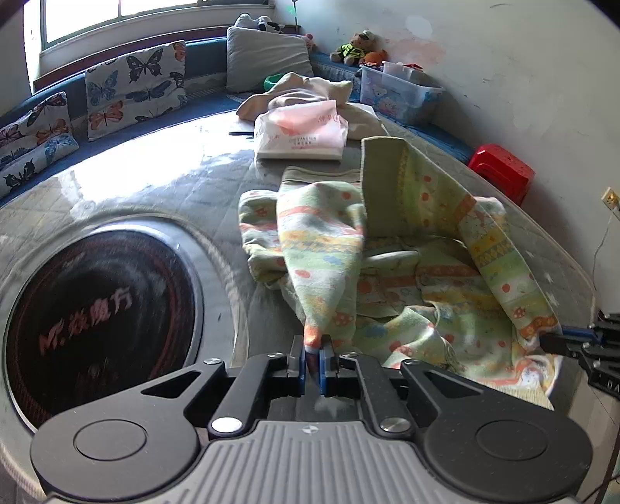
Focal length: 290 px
Input: From where this photo was taken, how far away is the teddy bear located at <354, 48> (cm)?
Output: 150.0 cm
Input: camera to the dark round hob located at <97, 321> longer than camera to the table located at <174, 187>?
Output: no
Input: Where along the depth axis is the spot at pixel <106, 95>, counting from the camera (cm)?
Output: 104.5 cm
Input: Determine whether the spot at pixel <465, 272> is located at a distance greater than 10 cm from the camera.
Output: yes
Input: Am I right that the spot at pixel <248, 53> is closer to the camera than the spot at pixel <372, 392>, or not?
Output: no
Input: Estimate how far from the lens the spot at pixel <148, 234> is. Use cm.
Output: 27.1 cm
Input: Guess how far the spot at pixel <242, 274> is from the lens. Use cm.
Output: 24.7 cm
